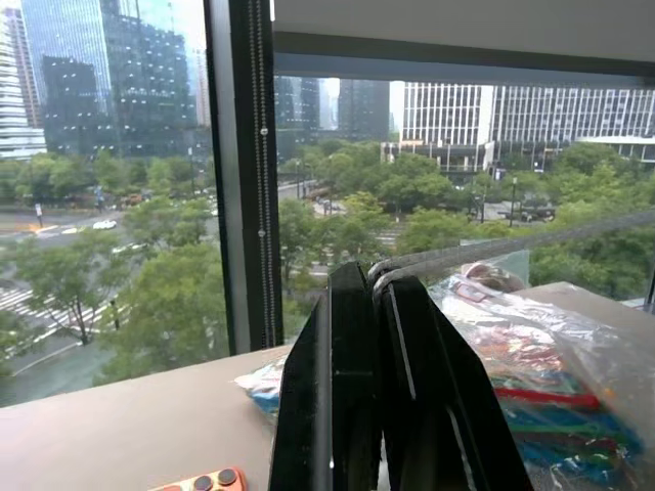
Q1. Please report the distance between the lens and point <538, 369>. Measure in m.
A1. 0.375

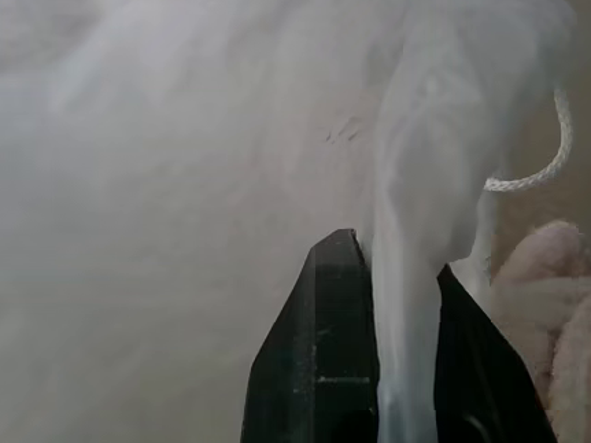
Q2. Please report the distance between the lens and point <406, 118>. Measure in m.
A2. 0.082

